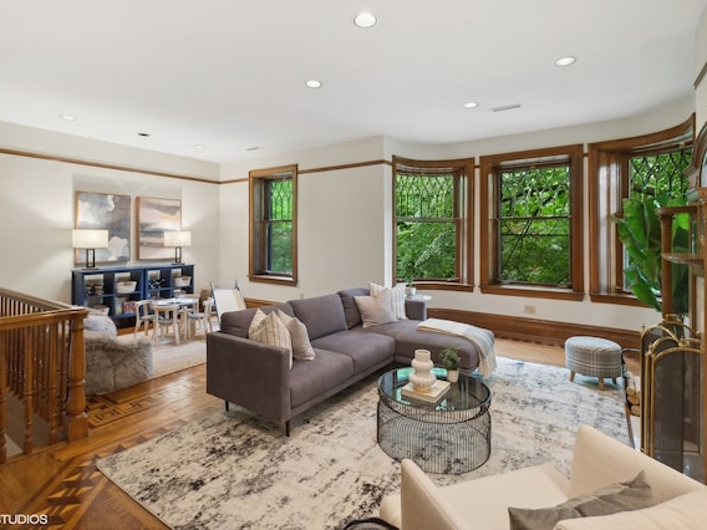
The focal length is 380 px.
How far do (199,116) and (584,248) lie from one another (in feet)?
16.3

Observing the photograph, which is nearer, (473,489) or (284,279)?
(473,489)

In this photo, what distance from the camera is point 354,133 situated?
5252 mm

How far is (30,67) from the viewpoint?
323 centimetres

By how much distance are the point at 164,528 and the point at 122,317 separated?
470 cm

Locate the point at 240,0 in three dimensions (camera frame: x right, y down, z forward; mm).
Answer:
(-701, -1644, 2373)

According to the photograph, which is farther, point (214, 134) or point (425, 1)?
point (214, 134)

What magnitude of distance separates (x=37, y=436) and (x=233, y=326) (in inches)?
61.1

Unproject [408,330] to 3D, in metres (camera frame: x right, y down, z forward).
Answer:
(0.56, 0.67, 3.94)

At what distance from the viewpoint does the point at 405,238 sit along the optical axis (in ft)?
19.2

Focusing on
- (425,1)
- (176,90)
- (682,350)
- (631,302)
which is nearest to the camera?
(682,350)

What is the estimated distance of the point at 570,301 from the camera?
4985 mm

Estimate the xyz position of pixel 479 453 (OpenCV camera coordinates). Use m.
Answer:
(0.81, 1.22, 2.50)

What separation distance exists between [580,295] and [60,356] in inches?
213

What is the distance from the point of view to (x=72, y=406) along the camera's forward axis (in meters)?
2.60

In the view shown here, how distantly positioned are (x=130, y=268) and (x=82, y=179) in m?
1.40

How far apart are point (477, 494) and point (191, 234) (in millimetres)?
6365

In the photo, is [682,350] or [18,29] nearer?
[682,350]

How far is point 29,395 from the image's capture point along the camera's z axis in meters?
2.41

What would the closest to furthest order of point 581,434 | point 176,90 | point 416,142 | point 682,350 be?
point 581,434 → point 682,350 → point 176,90 → point 416,142

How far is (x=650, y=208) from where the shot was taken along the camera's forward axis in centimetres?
299

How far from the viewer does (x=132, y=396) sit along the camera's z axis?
3362 mm

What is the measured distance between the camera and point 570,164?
197 inches
